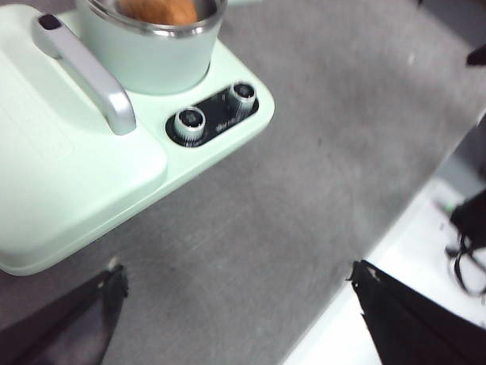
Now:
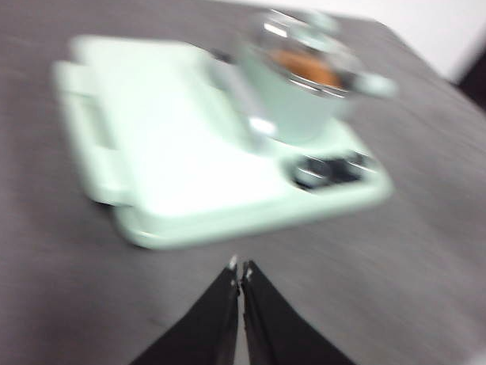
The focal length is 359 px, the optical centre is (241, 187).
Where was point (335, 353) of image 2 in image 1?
on the gripper
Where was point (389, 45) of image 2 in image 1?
out of view
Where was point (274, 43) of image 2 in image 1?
out of view
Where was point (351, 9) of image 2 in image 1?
out of view
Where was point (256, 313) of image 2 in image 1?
on the gripper
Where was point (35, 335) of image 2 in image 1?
out of view
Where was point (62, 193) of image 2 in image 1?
out of view
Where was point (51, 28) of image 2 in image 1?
out of view
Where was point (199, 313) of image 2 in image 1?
on the gripper
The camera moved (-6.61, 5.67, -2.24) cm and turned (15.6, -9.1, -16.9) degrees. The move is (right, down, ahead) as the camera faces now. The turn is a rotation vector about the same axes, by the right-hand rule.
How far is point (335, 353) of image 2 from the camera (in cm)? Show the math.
Same point in image 1: it moves with the camera, so can't triangulate
Depth by eye ≈ 7.2 cm
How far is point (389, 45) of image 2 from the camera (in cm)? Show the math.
Same point in image 1: out of view, so can't triangulate
Depth by eye ≈ 94.0 cm
